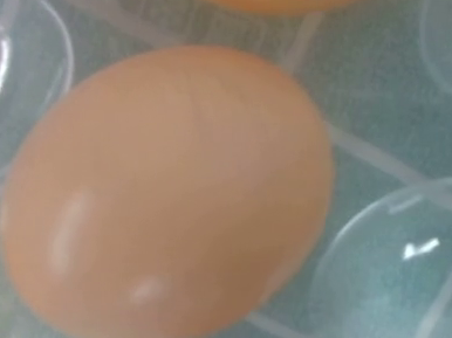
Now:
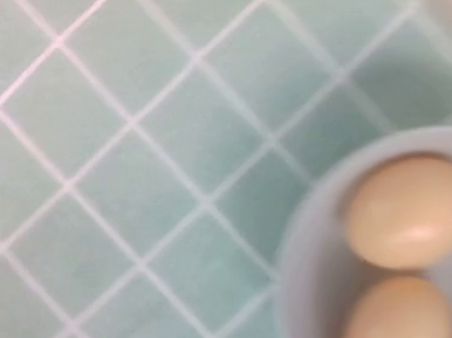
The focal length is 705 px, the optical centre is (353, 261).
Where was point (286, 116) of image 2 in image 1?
out of view
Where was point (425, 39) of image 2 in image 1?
out of view
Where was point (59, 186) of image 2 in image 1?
out of view
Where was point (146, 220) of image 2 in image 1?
out of view
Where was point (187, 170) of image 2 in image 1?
out of view
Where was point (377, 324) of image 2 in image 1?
out of view
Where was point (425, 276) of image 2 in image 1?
out of view
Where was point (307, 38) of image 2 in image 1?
out of view
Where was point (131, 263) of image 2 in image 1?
out of view
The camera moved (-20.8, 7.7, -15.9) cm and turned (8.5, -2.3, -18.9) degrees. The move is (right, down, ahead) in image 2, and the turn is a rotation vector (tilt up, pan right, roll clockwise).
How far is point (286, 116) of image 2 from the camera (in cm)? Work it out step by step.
In image 1: out of view, so can't triangulate
Depth by eye ≈ 31.5 cm
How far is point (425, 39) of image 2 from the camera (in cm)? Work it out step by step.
In image 1: out of view, so can't triangulate
Depth by eye ≈ 30.8 cm
